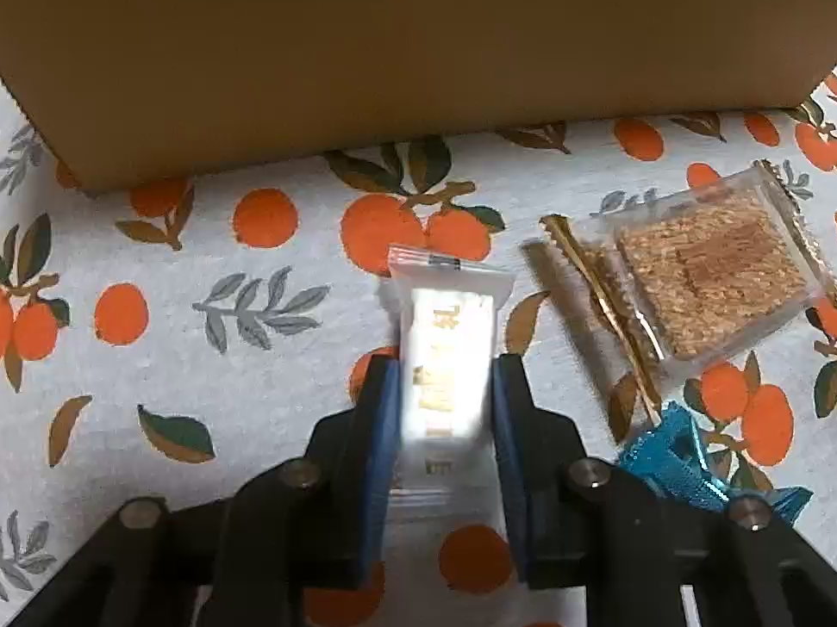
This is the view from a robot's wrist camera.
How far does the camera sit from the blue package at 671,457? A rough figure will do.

12 cm

